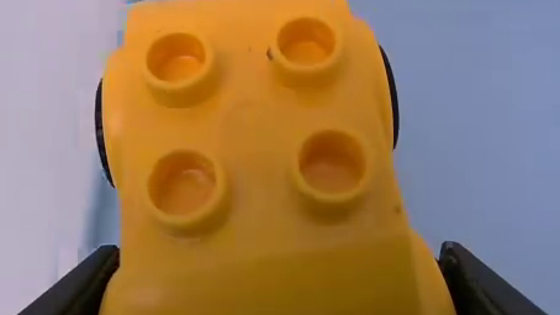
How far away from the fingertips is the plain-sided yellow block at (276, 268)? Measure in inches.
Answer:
about 1.1 in
